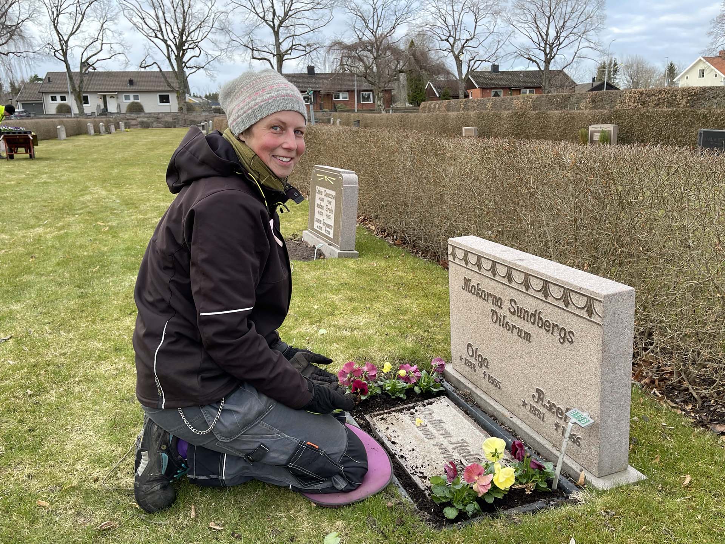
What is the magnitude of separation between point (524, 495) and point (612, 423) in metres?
0.54

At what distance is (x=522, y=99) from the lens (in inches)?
894

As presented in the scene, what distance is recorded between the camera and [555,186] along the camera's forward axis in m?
4.28

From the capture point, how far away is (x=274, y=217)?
8.25 ft

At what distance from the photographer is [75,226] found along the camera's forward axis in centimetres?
899

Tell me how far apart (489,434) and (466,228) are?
10.9 ft

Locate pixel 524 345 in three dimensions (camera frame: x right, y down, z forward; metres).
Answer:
(0.87, 0.39, 2.83)

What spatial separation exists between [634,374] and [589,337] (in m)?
1.75

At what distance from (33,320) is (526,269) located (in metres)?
4.51

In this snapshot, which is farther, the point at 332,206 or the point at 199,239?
the point at 332,206

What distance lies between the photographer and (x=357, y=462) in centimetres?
253

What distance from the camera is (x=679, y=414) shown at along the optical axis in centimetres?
328

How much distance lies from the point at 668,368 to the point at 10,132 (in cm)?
2253

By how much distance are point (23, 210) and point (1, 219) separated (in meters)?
0.85

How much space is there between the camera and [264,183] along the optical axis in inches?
89.7

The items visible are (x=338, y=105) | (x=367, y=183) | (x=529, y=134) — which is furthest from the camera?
(x=338, y=105)

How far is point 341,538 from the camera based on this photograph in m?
2.30

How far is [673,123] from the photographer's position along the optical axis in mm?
13961

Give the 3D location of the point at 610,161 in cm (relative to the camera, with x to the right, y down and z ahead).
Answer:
(180, -80, 385)

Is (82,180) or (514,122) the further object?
(514,122)

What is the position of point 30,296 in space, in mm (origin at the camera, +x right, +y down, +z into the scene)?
(-3500, 260, 5578)

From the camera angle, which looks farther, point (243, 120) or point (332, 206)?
point (332, 206)

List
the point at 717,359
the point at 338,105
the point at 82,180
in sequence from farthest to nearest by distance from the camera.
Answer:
the point at 338,105 → the point at 82,180 → the point at 717,359
